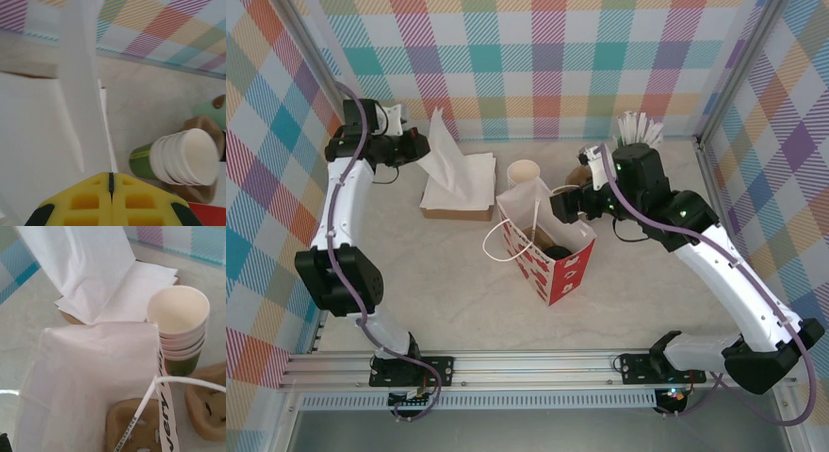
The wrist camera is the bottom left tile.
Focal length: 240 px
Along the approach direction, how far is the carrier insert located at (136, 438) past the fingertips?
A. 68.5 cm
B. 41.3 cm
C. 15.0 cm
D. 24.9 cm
D
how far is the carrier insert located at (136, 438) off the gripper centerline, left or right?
1.4 cm to the right
